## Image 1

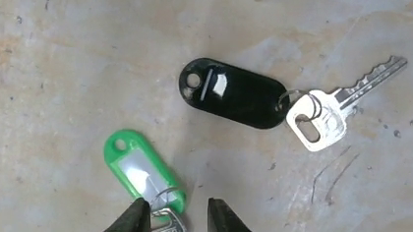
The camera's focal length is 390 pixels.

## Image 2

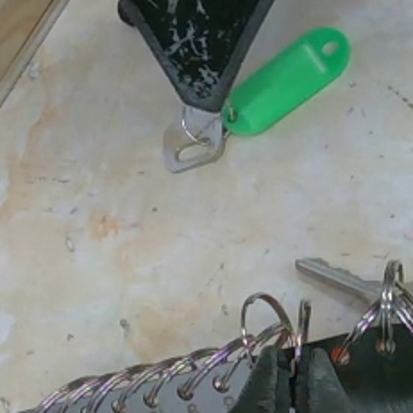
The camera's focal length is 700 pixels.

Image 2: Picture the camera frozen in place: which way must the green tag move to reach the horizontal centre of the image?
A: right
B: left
B
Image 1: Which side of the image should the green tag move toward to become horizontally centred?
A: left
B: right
B
